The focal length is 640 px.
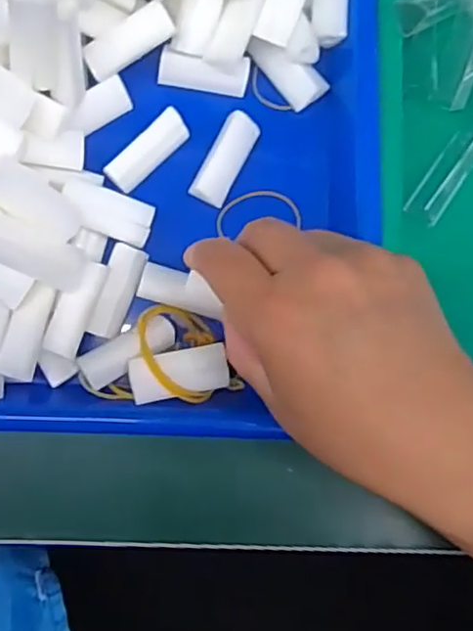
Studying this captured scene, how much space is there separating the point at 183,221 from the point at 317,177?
0.07 metres

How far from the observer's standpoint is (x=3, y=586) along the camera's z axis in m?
0.31

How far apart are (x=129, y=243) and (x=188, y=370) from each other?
67 millimetres

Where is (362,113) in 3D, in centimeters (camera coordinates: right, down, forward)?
(5.9, -9.8, 31.0)

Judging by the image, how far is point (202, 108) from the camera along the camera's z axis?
32.9 cm

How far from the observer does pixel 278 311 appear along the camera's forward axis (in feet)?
0.75

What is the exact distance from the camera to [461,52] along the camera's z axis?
0.33m

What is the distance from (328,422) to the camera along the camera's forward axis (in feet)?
0.76

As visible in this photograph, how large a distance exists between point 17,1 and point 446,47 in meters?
0.21

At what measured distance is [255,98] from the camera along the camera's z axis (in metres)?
0.33

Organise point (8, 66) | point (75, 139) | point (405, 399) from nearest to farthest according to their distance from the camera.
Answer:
point (405, 399)
point (8, 66)
point (75, 139)

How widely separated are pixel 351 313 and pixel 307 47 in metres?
0.15

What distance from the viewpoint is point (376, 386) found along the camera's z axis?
22.7 centimetres

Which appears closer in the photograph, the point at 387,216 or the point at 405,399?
the point at 405,399

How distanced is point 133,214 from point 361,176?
11.0 centimetres

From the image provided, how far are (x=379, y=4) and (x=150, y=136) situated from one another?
13.0 centimetres

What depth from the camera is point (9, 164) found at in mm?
274

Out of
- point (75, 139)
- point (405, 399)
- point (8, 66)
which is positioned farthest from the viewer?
point (75, 139)

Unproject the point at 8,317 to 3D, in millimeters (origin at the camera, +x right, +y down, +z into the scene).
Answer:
(-105, 1, 285)

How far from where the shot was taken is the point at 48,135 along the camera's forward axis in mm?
292

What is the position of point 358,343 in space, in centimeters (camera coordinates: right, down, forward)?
(4.0, 0.9, 22.7)

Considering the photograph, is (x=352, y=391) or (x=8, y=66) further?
(x=8, y=66)

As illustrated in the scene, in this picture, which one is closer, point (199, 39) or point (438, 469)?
point (438, 469)
